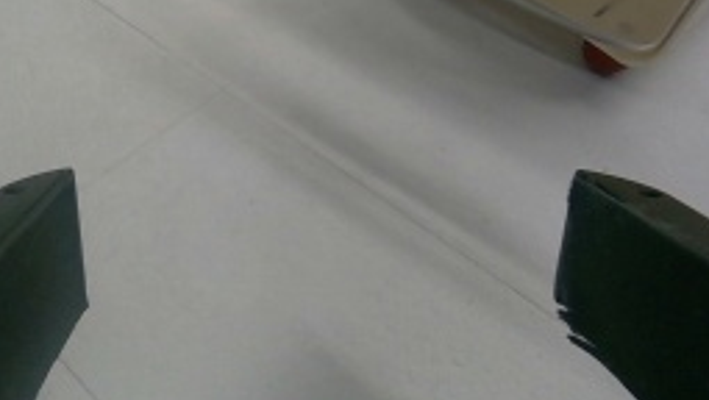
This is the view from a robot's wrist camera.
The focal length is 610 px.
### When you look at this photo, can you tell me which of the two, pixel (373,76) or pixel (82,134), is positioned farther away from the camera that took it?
That's pixel (373,76).

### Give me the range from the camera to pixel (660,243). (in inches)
Its depth is about 3 inches.

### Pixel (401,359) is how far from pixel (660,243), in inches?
I'd say 3 inches.

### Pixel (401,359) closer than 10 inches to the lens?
yes

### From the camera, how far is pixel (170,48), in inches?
About 8 inches.

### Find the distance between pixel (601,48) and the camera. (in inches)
8 inches.

